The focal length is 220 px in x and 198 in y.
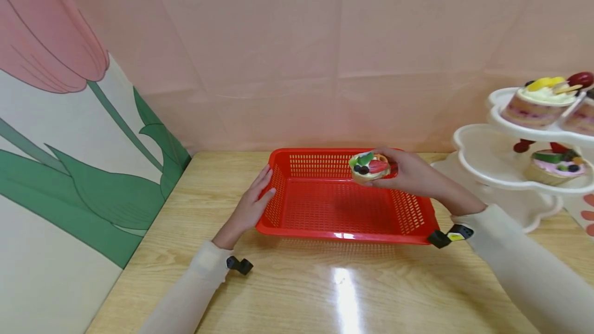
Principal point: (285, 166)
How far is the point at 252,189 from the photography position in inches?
18.64

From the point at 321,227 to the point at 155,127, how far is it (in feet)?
1.73

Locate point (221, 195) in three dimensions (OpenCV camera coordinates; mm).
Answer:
(-184, 94, 635)

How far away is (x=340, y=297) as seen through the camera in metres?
0.42

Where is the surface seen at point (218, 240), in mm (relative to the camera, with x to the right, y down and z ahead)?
(-126, 155, 413)

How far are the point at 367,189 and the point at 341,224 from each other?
146mm

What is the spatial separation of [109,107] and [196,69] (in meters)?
0.21

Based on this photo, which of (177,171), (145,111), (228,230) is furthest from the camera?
(177,171)

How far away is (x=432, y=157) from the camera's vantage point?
666mm

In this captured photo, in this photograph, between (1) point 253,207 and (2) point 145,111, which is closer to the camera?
(1) point 253,207

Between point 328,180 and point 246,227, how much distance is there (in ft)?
0.98

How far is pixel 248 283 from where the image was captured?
18.13 inches

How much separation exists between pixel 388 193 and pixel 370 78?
1.062ft

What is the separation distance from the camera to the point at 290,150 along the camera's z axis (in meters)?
0.59

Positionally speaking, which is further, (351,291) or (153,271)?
(153,271)

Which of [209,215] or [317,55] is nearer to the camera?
[317,55]

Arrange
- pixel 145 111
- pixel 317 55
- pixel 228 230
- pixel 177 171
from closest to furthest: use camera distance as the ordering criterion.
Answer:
pixel 228 230 < pixel 317 55 < pixel 145 111 < pixel 177 171

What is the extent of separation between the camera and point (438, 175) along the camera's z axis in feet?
1.14

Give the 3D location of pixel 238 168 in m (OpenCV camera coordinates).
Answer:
(-0.149, 0.008, 0.708)

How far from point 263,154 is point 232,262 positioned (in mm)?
426

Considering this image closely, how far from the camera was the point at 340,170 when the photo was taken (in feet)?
2.04

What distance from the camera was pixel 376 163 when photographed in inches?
16.18

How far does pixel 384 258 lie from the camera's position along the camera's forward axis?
1.532ft
